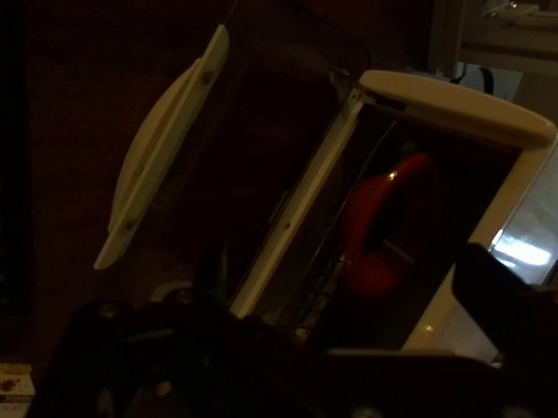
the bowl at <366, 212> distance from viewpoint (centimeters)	36
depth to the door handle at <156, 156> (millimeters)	301
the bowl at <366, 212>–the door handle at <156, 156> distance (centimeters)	18
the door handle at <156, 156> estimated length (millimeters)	202
